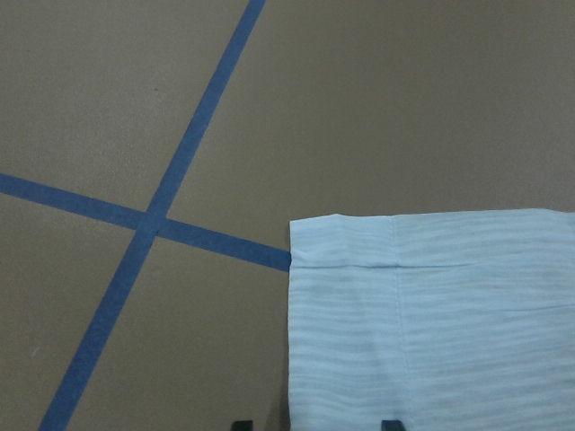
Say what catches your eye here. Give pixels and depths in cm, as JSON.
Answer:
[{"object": "cuff", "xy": [432, 323], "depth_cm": 17.8}]

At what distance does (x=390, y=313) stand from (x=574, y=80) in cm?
18.8

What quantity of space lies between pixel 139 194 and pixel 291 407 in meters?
0.120

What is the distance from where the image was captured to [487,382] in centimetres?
16.8

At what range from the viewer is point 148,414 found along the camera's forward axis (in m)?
0.161

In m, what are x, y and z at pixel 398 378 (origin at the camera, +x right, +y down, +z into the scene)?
(0.044, 0.064, 0.167)

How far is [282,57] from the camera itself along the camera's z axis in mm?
248

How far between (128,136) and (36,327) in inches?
3.99

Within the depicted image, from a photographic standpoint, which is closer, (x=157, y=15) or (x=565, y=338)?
(x=565, y=338)

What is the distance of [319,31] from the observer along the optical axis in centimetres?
25.8

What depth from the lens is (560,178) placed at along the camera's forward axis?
0.704 ft

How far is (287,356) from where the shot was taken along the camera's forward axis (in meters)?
0.172

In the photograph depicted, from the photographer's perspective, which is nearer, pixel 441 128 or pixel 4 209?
pixel 4 209

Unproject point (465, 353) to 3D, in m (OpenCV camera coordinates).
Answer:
(0.074, 0.056, 0.173)

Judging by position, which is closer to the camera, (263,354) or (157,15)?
(263,354)

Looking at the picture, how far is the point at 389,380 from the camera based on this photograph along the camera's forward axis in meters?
0.167

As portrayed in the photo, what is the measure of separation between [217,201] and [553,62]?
0.220 m

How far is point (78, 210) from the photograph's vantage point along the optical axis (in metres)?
0.199
